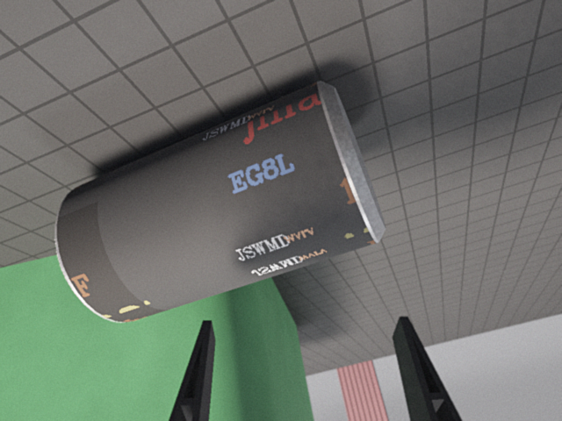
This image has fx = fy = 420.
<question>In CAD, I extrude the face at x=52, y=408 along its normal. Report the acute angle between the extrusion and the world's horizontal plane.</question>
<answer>0 degrees</answer>
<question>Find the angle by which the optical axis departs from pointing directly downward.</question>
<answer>60 degrees</answer>
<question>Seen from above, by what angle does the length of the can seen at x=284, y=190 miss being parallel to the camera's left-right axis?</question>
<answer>22 degrees</answer>
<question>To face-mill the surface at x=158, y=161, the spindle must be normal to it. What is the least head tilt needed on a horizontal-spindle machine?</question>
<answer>18 degrees</answer>
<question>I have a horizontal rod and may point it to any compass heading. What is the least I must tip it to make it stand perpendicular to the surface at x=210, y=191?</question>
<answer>20 degrees</answer>
